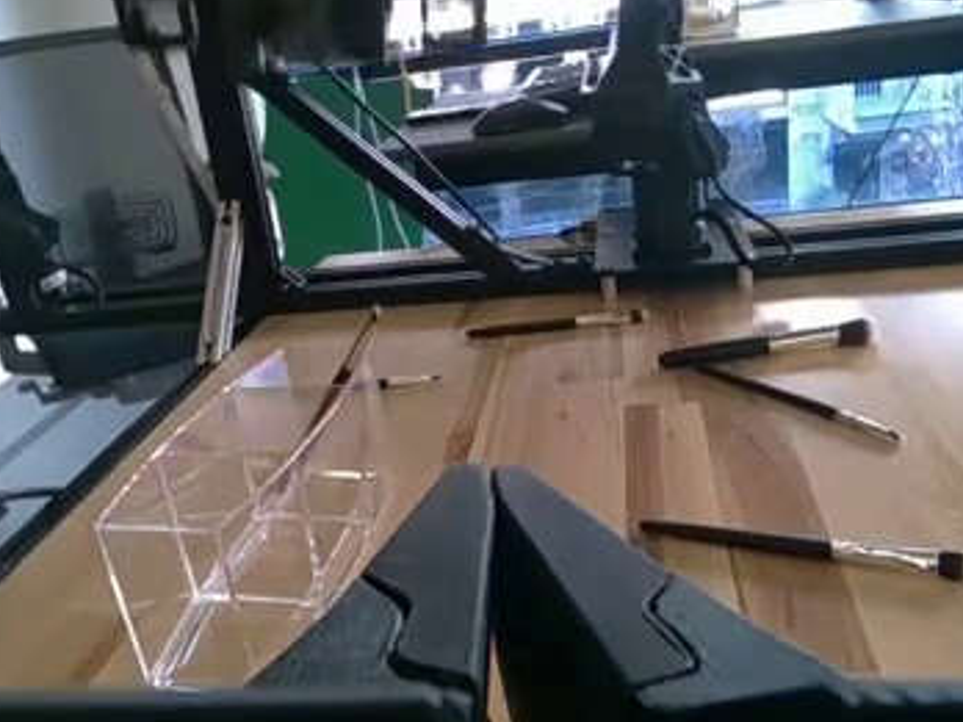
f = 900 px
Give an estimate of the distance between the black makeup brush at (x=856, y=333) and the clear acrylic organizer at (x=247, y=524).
0.40 m.
